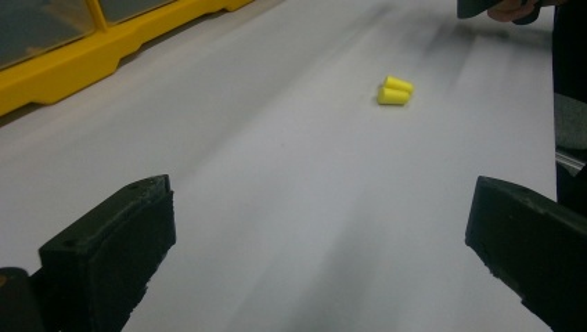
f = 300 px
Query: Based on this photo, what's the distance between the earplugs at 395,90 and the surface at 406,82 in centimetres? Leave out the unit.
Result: 3.6
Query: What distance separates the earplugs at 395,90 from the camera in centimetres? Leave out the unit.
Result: 23.3
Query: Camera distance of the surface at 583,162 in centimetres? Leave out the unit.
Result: 108.2
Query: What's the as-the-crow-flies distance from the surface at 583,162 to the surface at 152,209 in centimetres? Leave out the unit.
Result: 148.8
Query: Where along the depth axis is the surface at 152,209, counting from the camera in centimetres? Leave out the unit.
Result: 7.5
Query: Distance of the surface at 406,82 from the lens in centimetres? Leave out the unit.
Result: 26.1
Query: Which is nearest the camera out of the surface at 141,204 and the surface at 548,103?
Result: surface at 141,204
